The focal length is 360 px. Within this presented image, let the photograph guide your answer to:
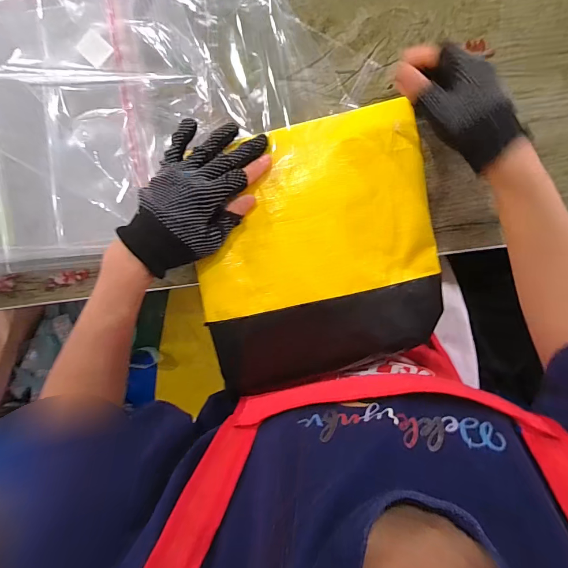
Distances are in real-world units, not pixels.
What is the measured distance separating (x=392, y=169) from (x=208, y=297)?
0.726 ft

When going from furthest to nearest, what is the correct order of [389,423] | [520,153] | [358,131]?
[358,131]
[520,153]
[389,423]

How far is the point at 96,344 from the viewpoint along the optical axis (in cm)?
33.6

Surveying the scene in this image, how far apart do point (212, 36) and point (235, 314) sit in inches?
12.64

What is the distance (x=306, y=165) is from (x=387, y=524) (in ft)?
0.979

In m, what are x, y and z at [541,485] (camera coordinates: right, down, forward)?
(0.153, 0.120, 0.216)

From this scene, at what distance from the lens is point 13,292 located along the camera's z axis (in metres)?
0.514

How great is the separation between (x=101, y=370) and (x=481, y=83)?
1.396 ft

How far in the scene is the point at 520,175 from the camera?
0.310 metres

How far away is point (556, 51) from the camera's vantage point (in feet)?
1.279

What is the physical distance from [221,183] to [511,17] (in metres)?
0.362

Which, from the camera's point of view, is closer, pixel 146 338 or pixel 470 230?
pixel 470 230

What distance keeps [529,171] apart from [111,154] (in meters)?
0.449

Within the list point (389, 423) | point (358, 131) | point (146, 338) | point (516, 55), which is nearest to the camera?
point (389, 423)

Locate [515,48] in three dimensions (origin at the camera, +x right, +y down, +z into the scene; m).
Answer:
(0.251, -0.255, 0.393)

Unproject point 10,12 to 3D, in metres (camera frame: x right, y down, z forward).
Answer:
(-0.321, -0.319, 0.425)

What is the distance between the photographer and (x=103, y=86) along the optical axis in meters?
0.428

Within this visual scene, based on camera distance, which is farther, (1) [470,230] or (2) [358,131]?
(1) [470,230]

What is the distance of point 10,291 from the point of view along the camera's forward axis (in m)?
0.515

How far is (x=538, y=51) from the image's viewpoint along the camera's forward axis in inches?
15.43

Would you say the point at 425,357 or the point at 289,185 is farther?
the point at 425,357

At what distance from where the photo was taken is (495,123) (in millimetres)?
296

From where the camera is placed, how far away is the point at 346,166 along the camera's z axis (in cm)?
36.0
